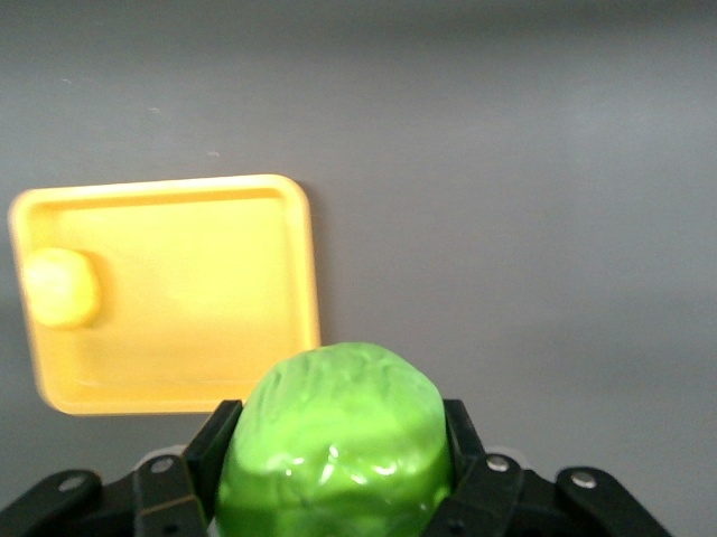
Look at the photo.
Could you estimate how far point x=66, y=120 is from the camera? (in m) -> 0.485 m.
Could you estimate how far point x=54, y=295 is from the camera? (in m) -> 0.461 m.
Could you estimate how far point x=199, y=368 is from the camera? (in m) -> 0.518 m.
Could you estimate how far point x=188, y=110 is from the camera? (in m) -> 0.475 m.
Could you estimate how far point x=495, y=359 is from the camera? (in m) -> 0.496 m.
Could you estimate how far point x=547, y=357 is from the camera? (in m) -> 0.492 m.
